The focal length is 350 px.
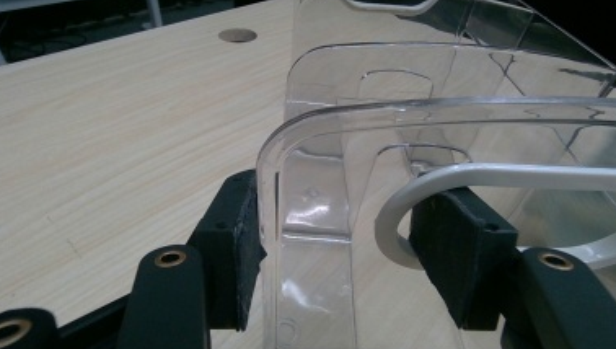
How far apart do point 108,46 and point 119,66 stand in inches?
2.21

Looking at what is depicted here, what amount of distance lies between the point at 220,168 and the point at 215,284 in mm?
204

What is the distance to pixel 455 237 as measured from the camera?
7.7 cm

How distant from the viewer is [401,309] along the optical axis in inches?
7.55

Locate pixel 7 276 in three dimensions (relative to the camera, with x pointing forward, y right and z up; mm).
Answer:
(194, -167, -57)

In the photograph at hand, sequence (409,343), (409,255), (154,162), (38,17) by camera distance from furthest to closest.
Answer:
(38,17) → (154,162) → (409,343) → (409,255)

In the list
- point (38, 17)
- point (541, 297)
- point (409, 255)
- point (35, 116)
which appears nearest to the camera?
point (541, 297)

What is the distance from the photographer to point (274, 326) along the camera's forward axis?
176 mm

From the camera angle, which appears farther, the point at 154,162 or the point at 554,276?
the point at 154,162

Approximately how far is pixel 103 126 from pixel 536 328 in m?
0.33

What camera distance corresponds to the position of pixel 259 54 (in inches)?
16.57

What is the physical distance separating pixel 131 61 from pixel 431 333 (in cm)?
39.0

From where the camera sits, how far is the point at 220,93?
34.9 centimetres

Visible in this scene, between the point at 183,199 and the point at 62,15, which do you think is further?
the point at 62,15

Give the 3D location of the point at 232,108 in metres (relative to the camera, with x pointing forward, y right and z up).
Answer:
(0.332, -0.072, 0.062)

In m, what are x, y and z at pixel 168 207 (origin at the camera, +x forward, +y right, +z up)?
(0.238, -0.094, -0.023)

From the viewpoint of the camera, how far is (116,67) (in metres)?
0.38

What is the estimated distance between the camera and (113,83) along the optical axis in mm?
350

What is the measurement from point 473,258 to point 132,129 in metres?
0.30

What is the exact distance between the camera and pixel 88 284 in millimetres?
193

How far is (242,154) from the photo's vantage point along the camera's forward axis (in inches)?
11.20

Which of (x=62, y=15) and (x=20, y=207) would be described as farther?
(x=62, y=15)
